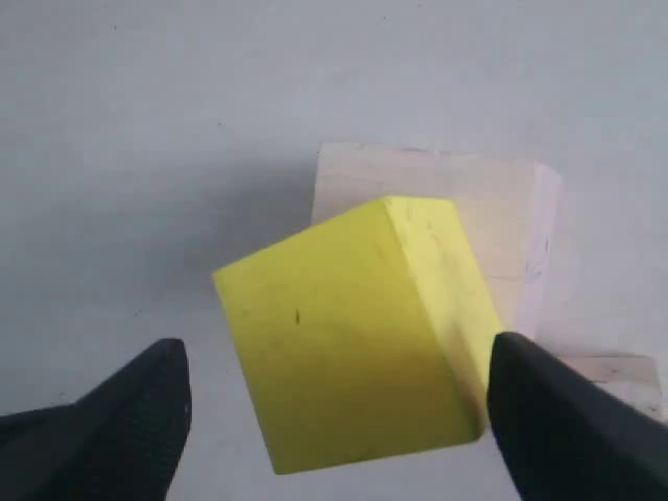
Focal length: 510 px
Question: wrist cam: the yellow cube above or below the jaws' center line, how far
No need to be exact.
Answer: 8 mm up.

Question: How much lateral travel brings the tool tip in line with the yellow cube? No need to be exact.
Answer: 7 mm to the right.

